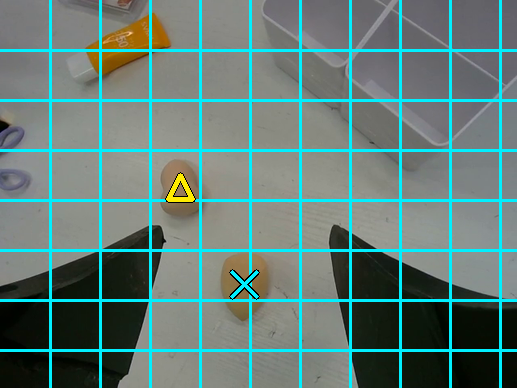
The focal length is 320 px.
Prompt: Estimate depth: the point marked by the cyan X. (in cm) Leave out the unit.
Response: 26.2

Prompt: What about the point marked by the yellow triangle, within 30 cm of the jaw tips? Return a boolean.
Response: true

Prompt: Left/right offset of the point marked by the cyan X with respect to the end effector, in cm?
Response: left by 0.6

